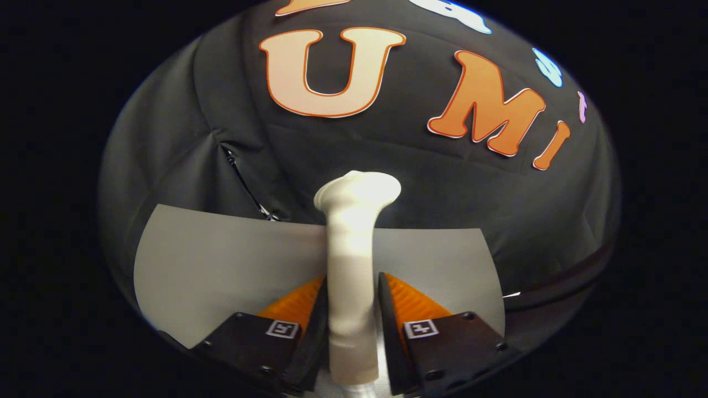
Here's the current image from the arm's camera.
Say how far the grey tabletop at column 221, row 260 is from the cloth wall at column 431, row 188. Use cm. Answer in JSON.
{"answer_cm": 64.7}
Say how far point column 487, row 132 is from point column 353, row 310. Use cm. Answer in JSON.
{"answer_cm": 57.7}
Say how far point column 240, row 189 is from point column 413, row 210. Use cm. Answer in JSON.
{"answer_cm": 69.3}
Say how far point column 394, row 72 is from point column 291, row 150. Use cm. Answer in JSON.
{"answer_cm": 43.8}
